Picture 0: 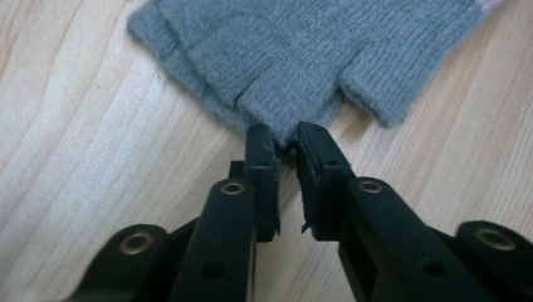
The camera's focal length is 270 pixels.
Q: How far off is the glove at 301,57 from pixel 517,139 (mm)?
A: Approx. 113 mm
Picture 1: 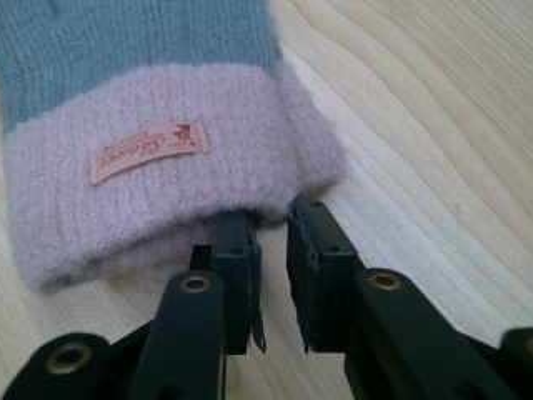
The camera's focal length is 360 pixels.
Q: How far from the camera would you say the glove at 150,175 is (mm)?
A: Approx. 85 mm
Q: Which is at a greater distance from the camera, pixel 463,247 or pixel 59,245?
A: Pixel 463,247
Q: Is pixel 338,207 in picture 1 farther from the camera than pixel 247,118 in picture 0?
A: Yep
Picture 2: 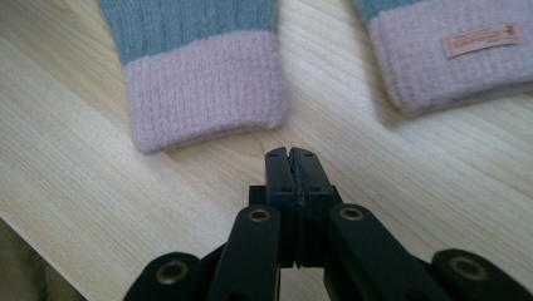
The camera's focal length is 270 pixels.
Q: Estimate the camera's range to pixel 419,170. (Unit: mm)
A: Approx. 135 mm
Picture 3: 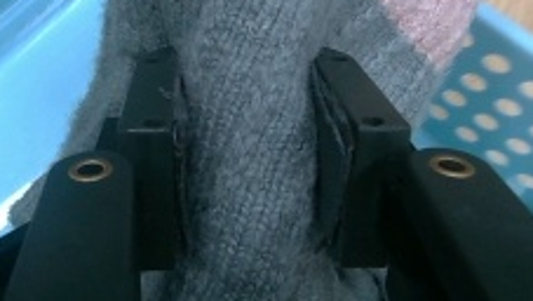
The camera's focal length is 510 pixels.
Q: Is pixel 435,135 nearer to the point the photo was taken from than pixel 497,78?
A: Nope
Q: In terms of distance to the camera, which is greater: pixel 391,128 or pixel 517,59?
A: Pixel 517,59
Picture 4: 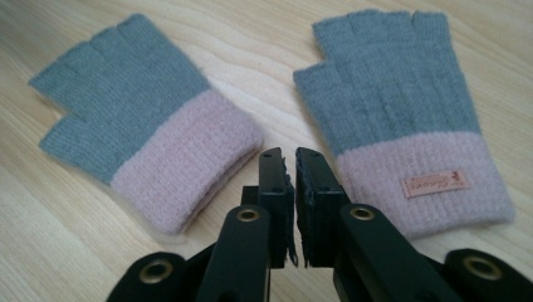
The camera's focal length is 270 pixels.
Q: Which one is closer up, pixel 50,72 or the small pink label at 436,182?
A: The small pink label at 436,182
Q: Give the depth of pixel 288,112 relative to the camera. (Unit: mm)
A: Approx. 178 mm
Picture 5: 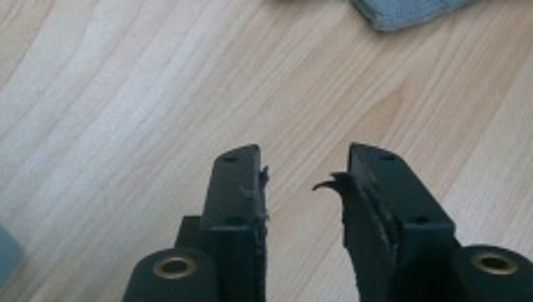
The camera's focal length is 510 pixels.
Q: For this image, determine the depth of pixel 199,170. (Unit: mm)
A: Approx. 187 mm
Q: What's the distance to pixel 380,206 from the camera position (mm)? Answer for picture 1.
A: Approx. 138 mm
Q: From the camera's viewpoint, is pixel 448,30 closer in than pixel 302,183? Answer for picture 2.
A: Nope
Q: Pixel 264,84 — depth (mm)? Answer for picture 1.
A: Approx. 116 mm
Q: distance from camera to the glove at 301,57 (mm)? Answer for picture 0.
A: Approx. 113 mm
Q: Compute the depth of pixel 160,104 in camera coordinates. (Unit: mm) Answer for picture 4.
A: Approx. 172 mm
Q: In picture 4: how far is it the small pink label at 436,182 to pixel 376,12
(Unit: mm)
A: Approx. 127 mm
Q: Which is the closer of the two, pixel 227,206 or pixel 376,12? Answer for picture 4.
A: Pixel 227,206
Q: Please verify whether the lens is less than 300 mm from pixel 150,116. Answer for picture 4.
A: Yep
